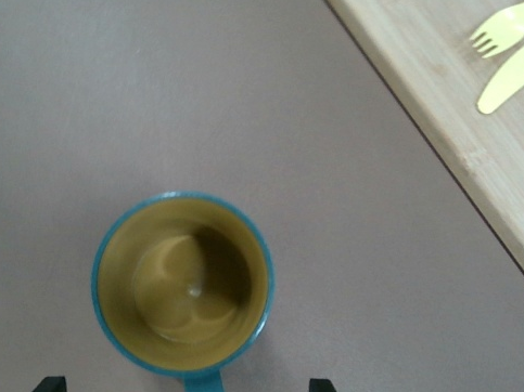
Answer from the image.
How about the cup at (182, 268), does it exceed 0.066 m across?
yes
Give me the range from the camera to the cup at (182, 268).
about 282 mm
